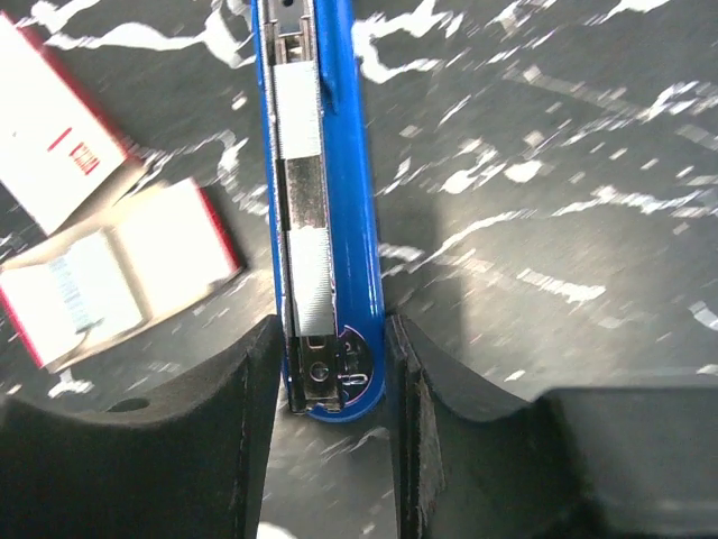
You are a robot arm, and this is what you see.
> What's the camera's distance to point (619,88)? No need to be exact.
6 in
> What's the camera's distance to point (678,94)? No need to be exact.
6 in
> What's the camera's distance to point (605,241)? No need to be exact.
6 in
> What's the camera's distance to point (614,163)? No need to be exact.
6 in
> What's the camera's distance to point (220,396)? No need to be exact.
3 in
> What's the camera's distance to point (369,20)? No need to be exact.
6 in
